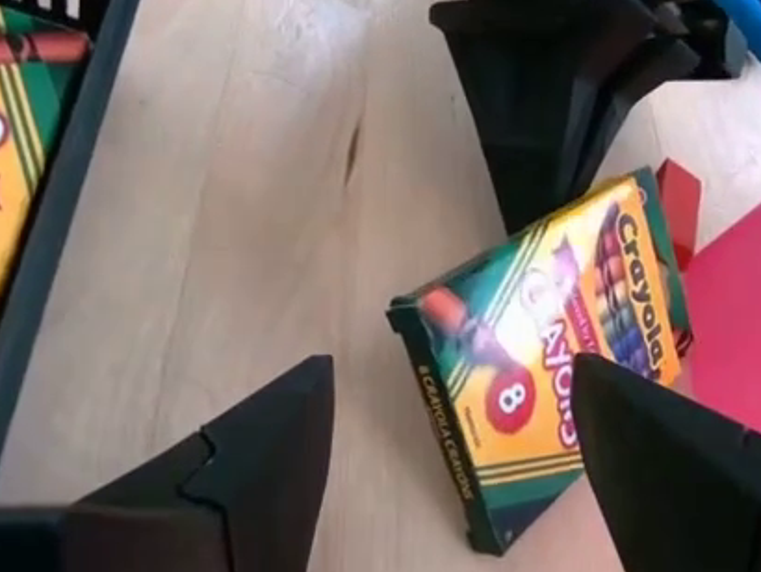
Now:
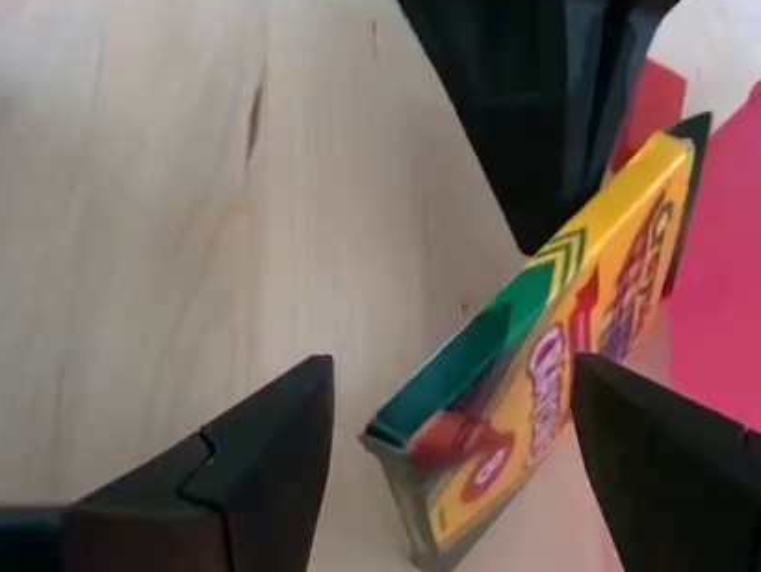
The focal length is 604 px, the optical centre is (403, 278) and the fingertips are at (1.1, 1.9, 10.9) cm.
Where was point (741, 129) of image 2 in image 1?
out of view
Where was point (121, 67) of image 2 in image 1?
[245, 90]
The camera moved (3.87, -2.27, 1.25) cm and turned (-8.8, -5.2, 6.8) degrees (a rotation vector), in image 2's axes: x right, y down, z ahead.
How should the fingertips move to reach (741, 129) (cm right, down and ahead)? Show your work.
Match in image 1: out of view, so can't triangulate
Estimated depth ≈ 17.8 cm
Right of the camera ≈ 10.1 cm
Down from the camera ≈ -4.5 cm
From the fingertips = (right, down, depth) − fingertips = (10.1, -4.5, 17.8) − (1.1, 1.9, 10.9) = (9.0, -6.4, 6.9) cm
Between the fingers? no
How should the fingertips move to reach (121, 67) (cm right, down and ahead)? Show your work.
Match in image 1: (245, 90)
Lens distortion: small
Corrected for the turn = (245, 90) rotated by (8.8, 5.2, -6.8) degrees = (267, 6)
Shift in x = 267 − 121 = 146 px
Pixels from centre = 267 − 403 = -136 px
Depth = (focal length × move right − pixels from centre × move ahead) / shift = (604 × 3.87 − (-136) × 1.25) / 146 = (2337.48 − (-170)) / 146 = 2507.48 / 146 = 17.2 cm
Right of the camera = (x − centre x) × depth / focal length = (121 − 403) × 17.2 / 604 = -8.0 cm
Down from the camera = (y − centre y) × depth / focal length = (67 − 278) × 17.2 / 604 = -6.0 cm
From the fingertips = (right, down, depth) − fingertips = (-8.0, -6.0, 17.2) − (1.1, 1.9, 10.9) = (-9.1, -7.9, 6.3) cm
Between the fingers? no
